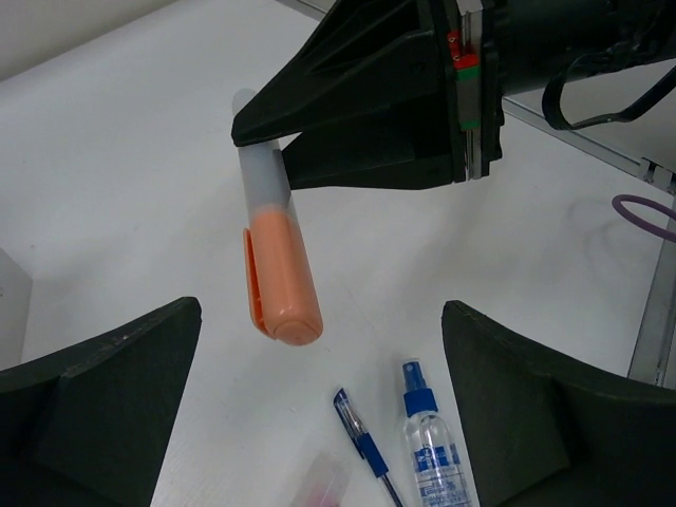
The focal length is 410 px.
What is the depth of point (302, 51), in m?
0.155
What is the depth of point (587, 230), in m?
0.435
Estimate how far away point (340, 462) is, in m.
0.289
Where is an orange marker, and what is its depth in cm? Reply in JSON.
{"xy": [282, 296], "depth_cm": 11.7}
